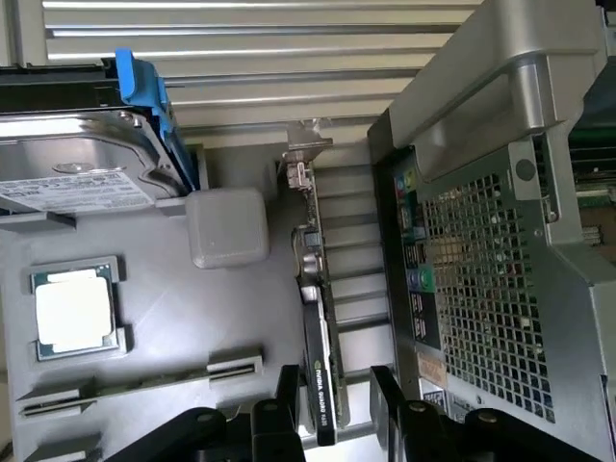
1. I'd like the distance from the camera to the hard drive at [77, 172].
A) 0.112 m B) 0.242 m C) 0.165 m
C) 0.165 m
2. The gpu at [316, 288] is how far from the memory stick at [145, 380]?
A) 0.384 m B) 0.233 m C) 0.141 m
C) 0.141 m
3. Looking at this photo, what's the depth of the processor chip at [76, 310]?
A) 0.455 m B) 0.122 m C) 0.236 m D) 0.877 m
C) 0.236 m
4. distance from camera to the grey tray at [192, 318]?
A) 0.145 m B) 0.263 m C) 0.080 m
B) 0.263 m
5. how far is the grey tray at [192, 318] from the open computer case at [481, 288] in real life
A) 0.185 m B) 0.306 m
A) 0.185 m
